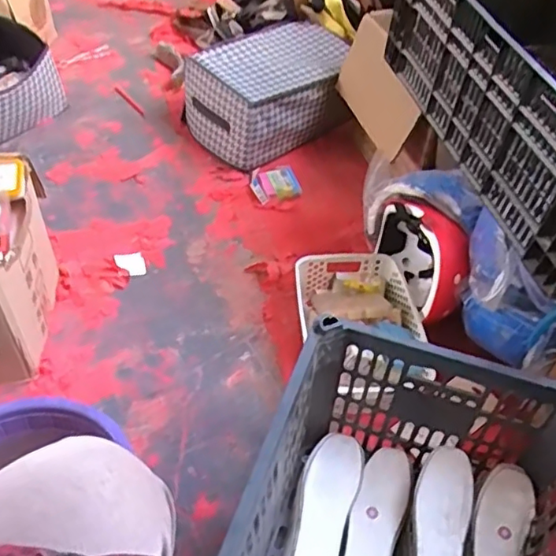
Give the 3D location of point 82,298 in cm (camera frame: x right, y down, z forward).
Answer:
(-37.0, 3.8, 110.7)

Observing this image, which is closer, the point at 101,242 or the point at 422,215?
the point at 422,215

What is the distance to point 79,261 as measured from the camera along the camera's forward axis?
119.2cm

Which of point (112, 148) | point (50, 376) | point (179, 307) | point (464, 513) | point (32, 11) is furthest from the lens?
point (32, 11)

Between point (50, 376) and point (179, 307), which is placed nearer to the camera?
point (50, 376)

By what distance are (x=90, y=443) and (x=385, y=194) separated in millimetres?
830

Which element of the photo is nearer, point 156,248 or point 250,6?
point 156,248

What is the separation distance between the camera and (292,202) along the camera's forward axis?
1333 millimetres

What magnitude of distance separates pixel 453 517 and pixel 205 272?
2.157ft

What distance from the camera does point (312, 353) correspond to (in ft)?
2.270

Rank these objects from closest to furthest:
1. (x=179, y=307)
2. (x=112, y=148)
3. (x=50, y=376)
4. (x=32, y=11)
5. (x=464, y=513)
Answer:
(x=464, y=513) → (x=50, y=376) → (x=179, y=307) → (x=112, y=148) → (x=32, y=11)

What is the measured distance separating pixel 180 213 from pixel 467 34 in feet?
2.342

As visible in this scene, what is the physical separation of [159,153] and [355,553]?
106.2 cm

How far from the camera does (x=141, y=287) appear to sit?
1.132m

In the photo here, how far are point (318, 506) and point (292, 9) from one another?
4.498 ft

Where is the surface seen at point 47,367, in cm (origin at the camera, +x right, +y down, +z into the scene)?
(-39.0, 15.1, 99.2)

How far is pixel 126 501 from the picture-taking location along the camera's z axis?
366 millimetres

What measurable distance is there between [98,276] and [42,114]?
61.1 cm

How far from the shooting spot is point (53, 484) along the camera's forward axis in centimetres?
36.2

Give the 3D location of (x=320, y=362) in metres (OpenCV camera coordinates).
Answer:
(0.054, 0.108, 0.744)

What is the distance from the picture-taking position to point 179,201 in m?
1.337

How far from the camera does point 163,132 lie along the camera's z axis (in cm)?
148.8

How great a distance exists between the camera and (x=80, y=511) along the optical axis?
1.141ft
